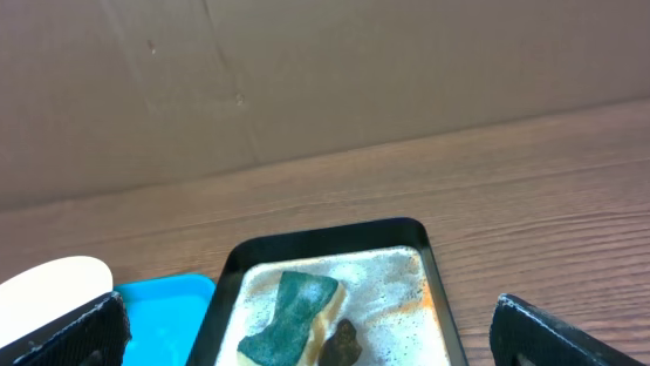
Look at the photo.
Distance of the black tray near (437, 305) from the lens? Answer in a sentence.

The black tray near (437, 305) sits about 30.1 cm away.

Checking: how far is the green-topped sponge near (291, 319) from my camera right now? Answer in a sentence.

I'd say 29.0 cm.

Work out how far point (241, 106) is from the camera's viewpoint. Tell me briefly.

About 60.0 cm from the camera.

